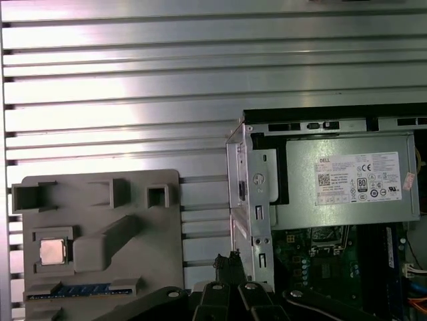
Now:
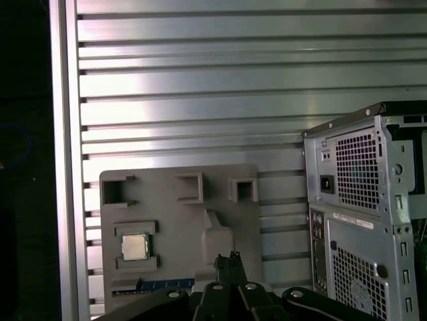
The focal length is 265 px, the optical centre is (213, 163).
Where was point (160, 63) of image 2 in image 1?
[84, 70]
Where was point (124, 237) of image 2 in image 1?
[42, 241]
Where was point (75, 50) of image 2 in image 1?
[0, 58]
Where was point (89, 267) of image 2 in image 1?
[11, 271]
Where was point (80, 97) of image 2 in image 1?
[5, 104]
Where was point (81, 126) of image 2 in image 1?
[6, 133]
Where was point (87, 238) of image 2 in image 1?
[10, 242]
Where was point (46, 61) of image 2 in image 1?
hidden
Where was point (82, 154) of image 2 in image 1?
[6, 160]
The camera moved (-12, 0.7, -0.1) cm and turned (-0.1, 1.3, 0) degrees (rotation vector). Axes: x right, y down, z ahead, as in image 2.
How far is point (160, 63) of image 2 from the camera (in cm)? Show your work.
Match in image 1: (84, 70)
Lens distortion: small
Corrected for the turn = (84, 70) rotated by (0.1, -1.3, 0) degrees = (76, 68)
Shift in x = 76 − 160 = -84 px
Pixels from centre = 76 − 213 = -137 px
Depth = (focal length × move right − pixels from centre × move ahead) / shift = (265 × (-12) − (-137) × (-0.1)) / (-84) = (-3180 − 13.7) / (-84) = -3193.7 / (-84) = 38.0 cm
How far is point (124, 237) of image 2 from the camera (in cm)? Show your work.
Match in image 1: (42, 241)
Lens distortion: small
Corrected for the turn = (42, 241) rotated by (0.1, -1.3, 0) degrees = (33, 242)
Shift in x = 33 − 124 = -91 px
Pixels from centre = 33 − 213 = -180 px
Depth = (focal length × move right − pixels from centre × move ahead) / shift = (265 × (-12) − (-180) × (-0.1)) / (-91) = (-3180 − 18) / (-91) = -3198 / (-91) = 35.1 cm
